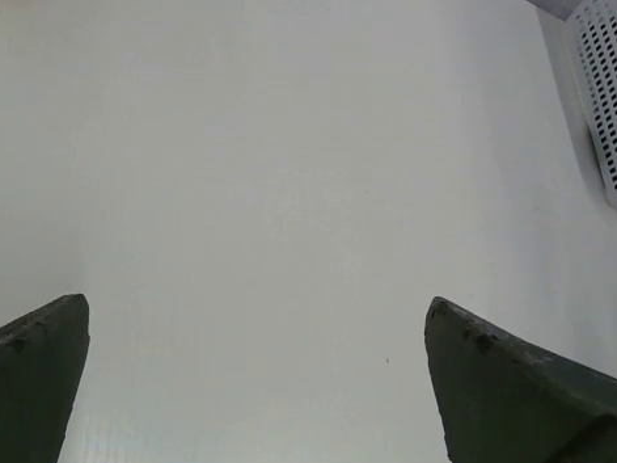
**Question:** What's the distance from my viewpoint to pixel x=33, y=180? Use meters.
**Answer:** about 0.323 meters

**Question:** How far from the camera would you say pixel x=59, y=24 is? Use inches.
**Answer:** about 14.6 inches

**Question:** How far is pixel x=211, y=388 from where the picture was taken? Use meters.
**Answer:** about 0.341 meters

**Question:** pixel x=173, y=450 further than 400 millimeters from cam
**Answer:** no

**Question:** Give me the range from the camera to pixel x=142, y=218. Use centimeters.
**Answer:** about 35.4 centimeters

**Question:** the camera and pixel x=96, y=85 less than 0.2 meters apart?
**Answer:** no

